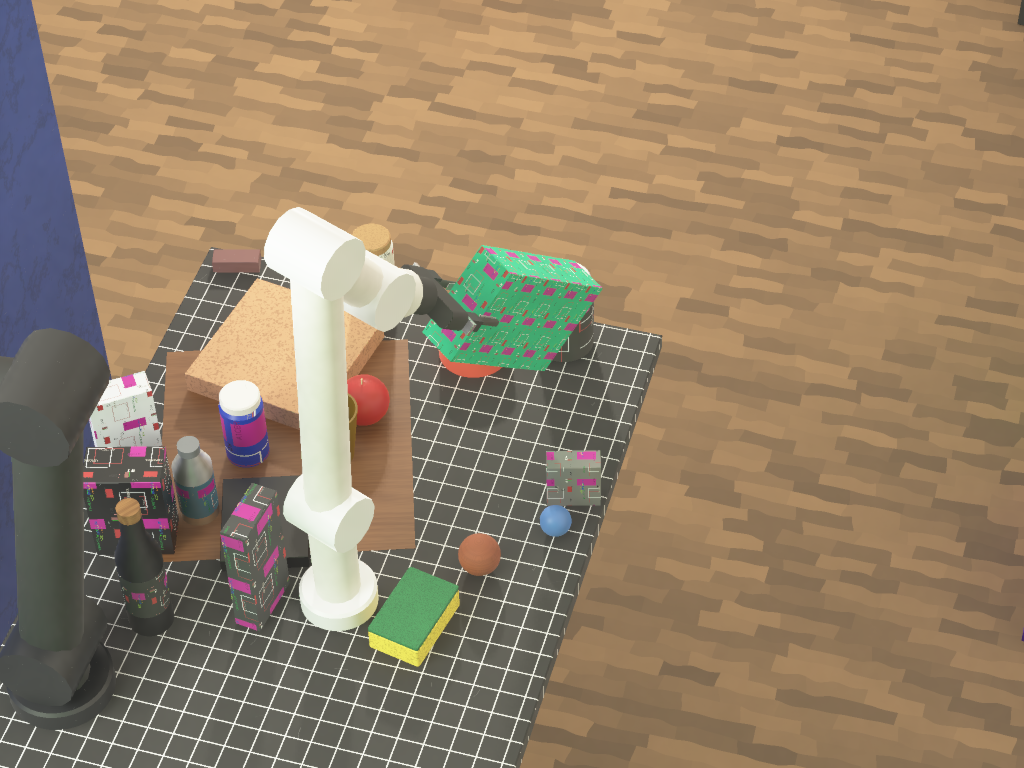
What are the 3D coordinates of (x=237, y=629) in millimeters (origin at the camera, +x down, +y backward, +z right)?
(322, -3170, -361)

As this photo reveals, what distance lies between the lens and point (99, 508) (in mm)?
3183

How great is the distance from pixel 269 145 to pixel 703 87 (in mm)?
872

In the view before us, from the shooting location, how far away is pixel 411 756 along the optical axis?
303.3cm

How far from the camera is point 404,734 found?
3.055 metres

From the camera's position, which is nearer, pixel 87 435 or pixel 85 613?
pixel 85 613

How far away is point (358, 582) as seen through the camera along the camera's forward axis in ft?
10.347

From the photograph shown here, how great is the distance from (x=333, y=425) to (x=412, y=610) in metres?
0.344

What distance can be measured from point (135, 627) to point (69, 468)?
498 mm

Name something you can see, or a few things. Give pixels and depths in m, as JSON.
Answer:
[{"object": "bottle", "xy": [195, 483], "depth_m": 3.223}, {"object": "ball", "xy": [479, 554], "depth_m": 3.182}]

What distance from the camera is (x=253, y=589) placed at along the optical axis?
309.9 cm

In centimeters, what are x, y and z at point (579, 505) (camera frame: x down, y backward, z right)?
(16.6, -329.8, 9.2)

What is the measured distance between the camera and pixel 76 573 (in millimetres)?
2889

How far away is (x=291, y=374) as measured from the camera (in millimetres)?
3423

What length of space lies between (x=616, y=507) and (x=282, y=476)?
36.90 inches

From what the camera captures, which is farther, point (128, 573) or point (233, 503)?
point (233, 503)

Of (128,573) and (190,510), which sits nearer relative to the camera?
(128,573)

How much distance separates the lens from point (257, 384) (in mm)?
3412
